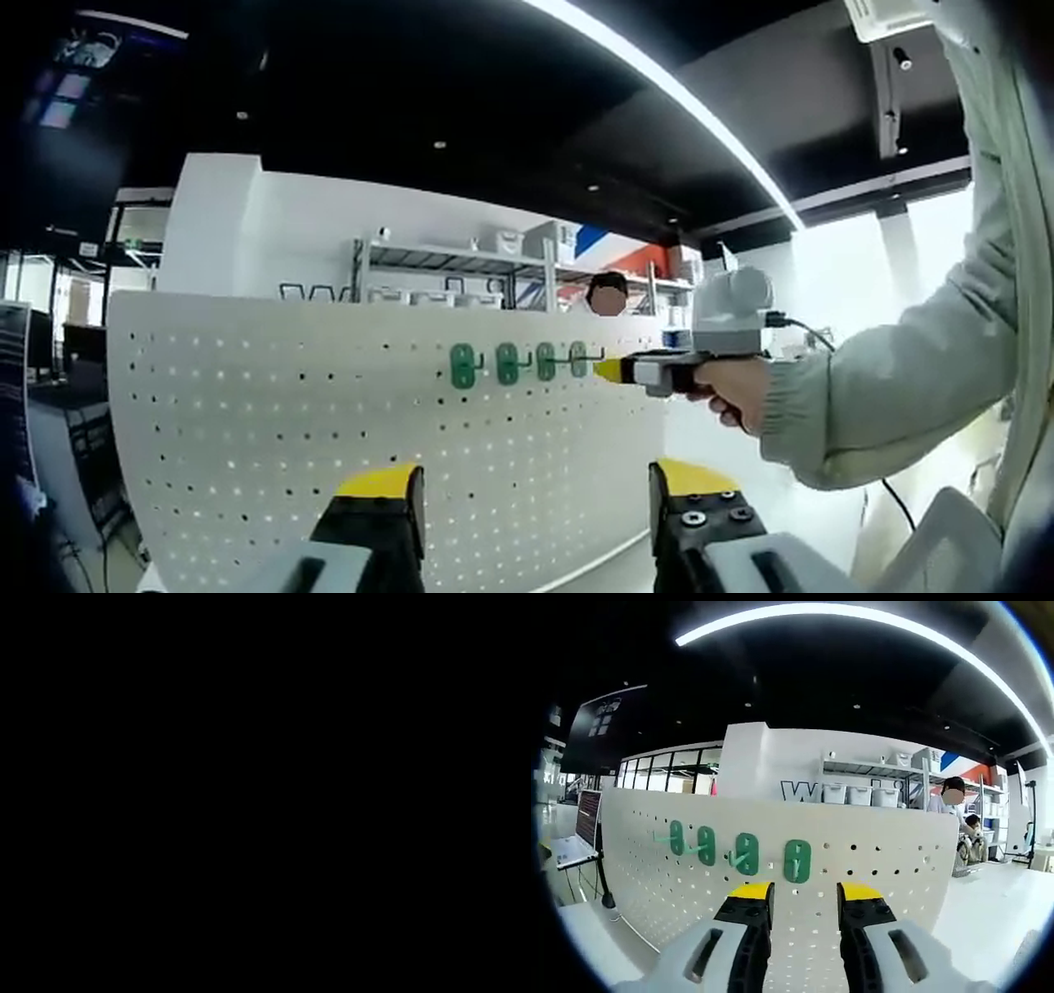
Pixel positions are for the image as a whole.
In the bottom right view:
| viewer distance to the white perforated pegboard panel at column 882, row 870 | 15 cm |
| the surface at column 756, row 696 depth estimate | 224 cm |
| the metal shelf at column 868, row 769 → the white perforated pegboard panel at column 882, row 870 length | 243 cm |
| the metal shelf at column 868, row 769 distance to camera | 236 cm |
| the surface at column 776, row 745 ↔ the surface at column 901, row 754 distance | 204 cm |
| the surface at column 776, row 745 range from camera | 286 cm |
